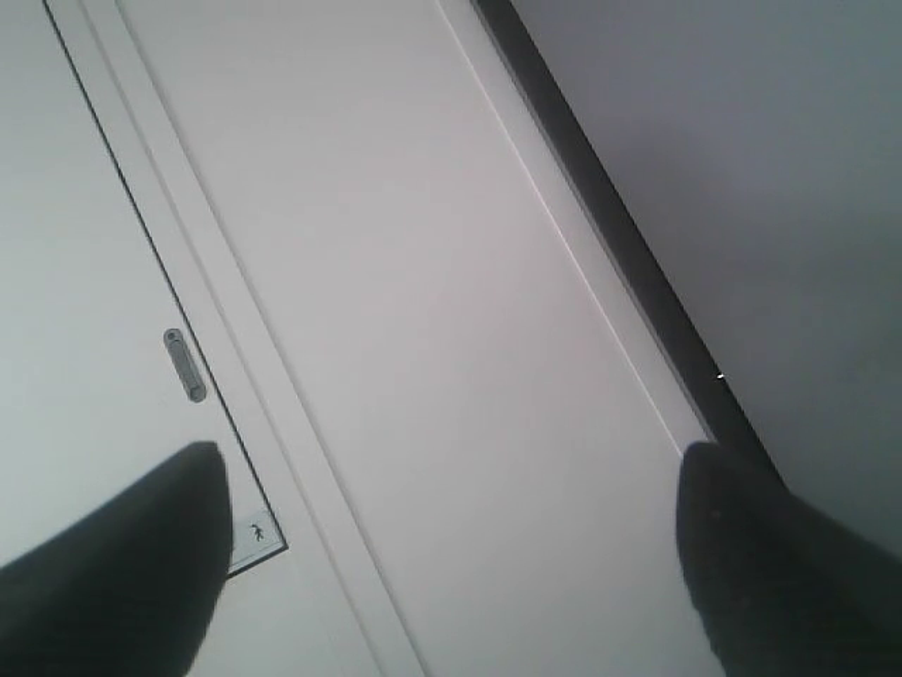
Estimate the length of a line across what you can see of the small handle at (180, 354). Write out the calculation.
Actual size ~ 14.6 cm
Edge pixels: (169, 328), (201, 401)
Size in pixels = sqrt((201 - 169)**2 + (401 - 328)**2) = 80 px
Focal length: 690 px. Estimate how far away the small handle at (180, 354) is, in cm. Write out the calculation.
Depth = focal length * actual size / size in pixels = 690 * 14.6 / 80 = 125.9 cm
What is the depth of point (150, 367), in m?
1.253
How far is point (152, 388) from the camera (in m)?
1.247
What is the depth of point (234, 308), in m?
1.262
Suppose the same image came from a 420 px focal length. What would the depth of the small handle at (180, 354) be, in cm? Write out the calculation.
Depth = focal length * actual size / size in pixels = 420 * 14.6 / 80 = 76.7 cm
